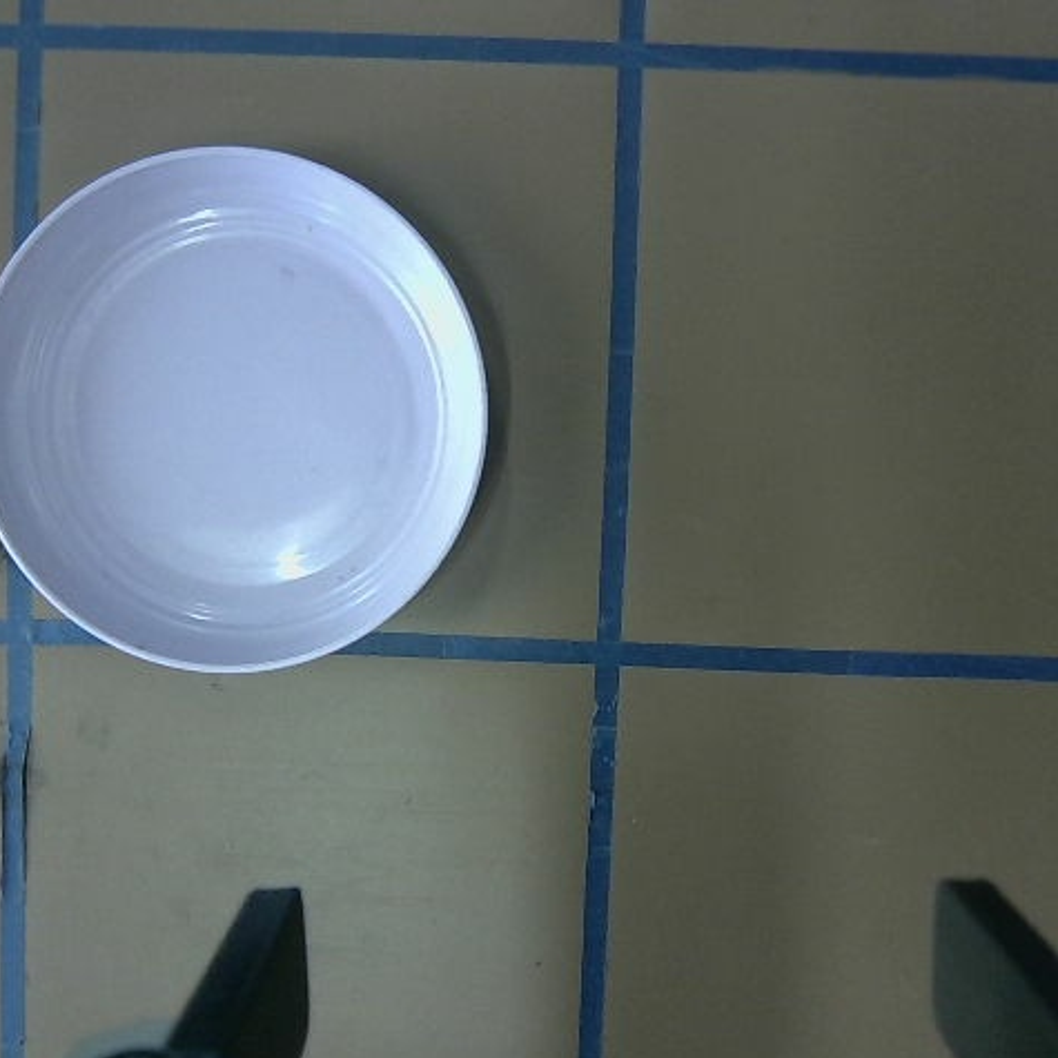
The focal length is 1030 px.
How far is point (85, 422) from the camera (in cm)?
40.7
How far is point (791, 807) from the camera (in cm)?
41.5
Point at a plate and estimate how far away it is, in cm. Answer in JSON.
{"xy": [226, 384], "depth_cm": 40.8}
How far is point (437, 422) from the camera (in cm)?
40.4
